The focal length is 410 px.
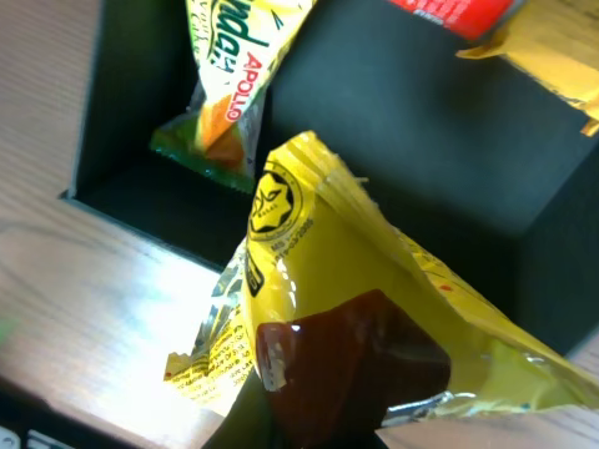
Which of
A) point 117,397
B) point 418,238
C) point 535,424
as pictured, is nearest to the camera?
point 418,238

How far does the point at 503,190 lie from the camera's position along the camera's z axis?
0.20 m

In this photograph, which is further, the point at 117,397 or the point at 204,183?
the point at 117,397

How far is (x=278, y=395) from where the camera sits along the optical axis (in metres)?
0.07

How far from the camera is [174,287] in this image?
0.27 meters

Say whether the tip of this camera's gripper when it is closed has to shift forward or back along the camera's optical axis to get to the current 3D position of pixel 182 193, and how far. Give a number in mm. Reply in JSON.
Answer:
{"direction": "forward", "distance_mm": 93}

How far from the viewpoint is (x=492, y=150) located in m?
0.20

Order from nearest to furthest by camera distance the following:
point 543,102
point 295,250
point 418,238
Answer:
1. point 295,250
2. point 543,102
3. point 418,238

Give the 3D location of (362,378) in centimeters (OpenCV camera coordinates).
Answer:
(1.0, 2.5, 6.6)

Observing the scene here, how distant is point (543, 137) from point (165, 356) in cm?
27.8

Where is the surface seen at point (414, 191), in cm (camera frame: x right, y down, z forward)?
(5.9, -1.7, 21.0)

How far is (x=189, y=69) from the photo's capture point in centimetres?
20.0

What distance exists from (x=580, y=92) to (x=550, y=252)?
0.07 m

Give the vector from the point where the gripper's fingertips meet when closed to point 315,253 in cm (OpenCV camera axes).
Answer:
(0.6, -2.9, -1.9)

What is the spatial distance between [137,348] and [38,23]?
0.22 m

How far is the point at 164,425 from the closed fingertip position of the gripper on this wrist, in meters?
0.30

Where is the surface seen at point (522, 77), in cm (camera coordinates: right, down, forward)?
(9.8, -6.5, 18.0)

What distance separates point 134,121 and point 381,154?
11.7cm

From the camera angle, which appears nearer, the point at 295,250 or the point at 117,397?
the point at 295,250

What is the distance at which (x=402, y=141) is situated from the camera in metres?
0.20

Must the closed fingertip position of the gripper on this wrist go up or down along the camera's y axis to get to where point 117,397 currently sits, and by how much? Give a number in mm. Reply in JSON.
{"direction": "down", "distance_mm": 110}

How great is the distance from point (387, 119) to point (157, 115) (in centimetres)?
11.1

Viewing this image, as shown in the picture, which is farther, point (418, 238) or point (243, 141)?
point (418, 238)

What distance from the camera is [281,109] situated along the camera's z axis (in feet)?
0.67

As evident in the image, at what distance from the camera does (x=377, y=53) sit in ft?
0.61

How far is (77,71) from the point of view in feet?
0.70

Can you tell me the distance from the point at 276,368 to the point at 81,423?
381 millimetres
